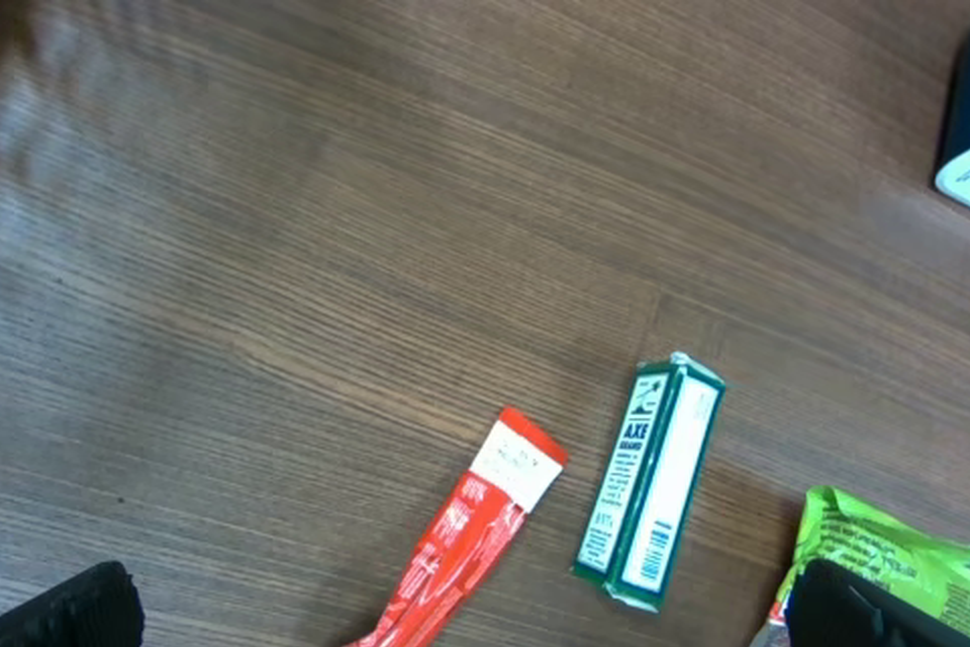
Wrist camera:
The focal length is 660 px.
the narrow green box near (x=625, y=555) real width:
36 mm
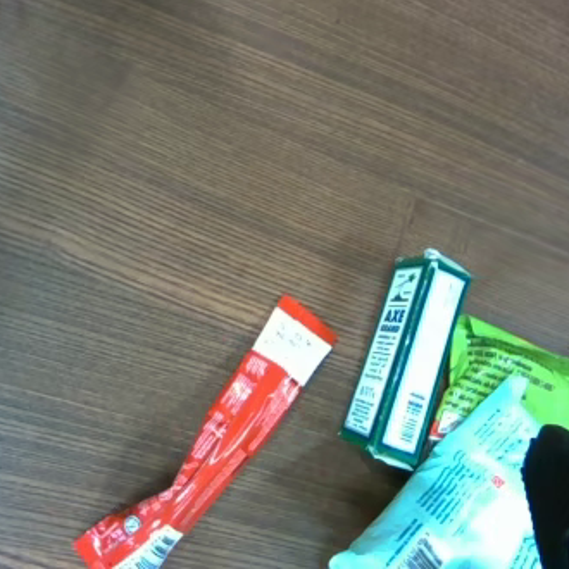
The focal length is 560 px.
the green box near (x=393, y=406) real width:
37 mm
